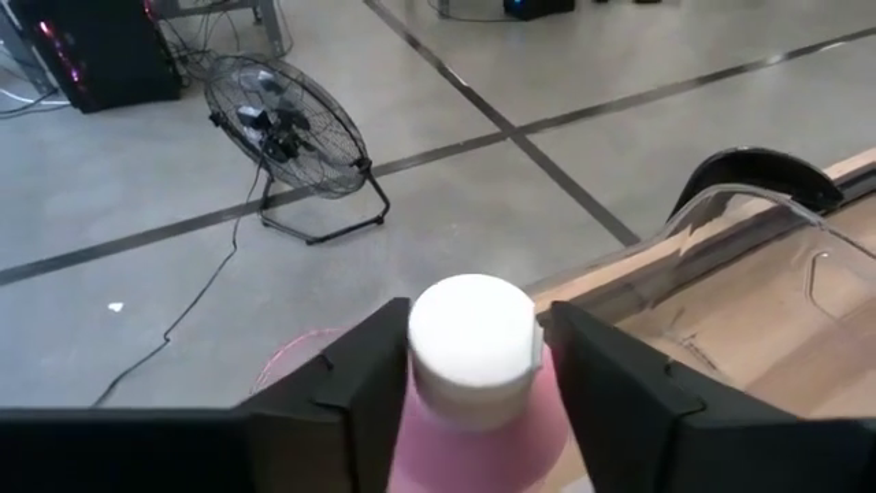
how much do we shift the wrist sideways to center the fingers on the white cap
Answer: left: 0.3 cm
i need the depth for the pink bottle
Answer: approximately 8.8 cm
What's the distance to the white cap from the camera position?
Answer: approximately 8.8 cm
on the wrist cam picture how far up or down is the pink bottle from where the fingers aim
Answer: down: 0.7 cm
